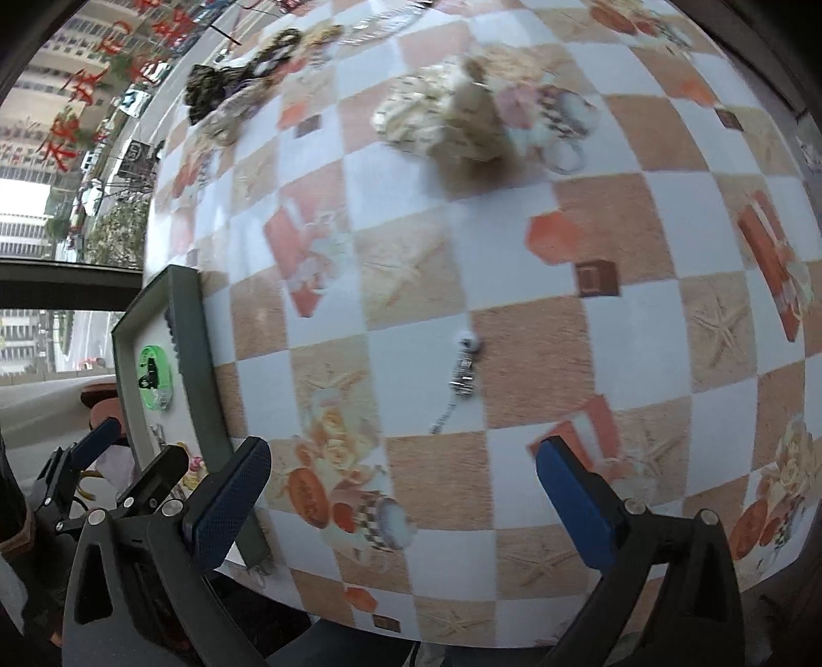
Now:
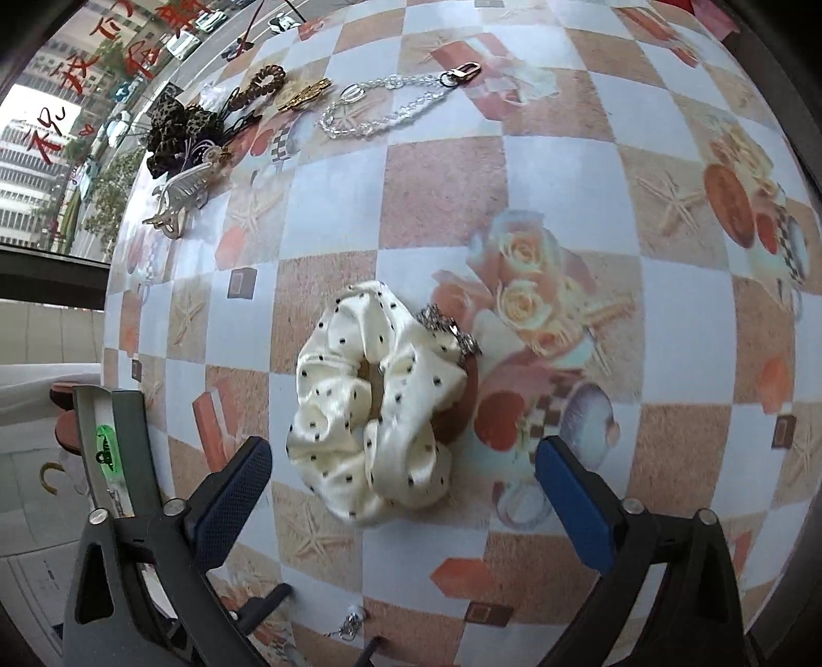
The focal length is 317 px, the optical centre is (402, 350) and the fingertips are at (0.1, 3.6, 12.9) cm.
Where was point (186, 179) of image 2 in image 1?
[238, 100]
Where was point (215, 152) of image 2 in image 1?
[257, 81]
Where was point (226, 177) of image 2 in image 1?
[275, 89]
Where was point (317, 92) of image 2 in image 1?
[334, 31]
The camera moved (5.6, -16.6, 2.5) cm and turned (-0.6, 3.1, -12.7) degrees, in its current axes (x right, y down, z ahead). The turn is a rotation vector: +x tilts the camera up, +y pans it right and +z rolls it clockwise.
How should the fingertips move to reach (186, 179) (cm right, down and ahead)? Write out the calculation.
Match in image 1: (238, 100)
Lens distortion: too large to triangulate
Depth by eye: about 19.3 cm
Right of the camera: about -18.4 cm
Down from the camera: about -14.6 cm
Offset = (right, down, depth) - fingertips = (-18.4, -14.6, 19.3) - (0.1, 3.6, 12.9) = (-18.5, -18.2, 6.4) cm
Would the fingertips close on that exact spot? no
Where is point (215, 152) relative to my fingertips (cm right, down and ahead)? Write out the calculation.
Match in image 1: (257, 81)
Lens distortion: too large to triangulate
Depth by eye: about 19.2 cm
Right of the camera: about -15.8 cm
Down from the camera: about -16.7 cm
Offset = (right, down, depth) - fingertips = (-15.8, -16.7, 19.2) - (0.1, 3.6, 12.9) = (-15.9, -20.3, 6.3) cm
Would the fingertips close on that exact spot? no
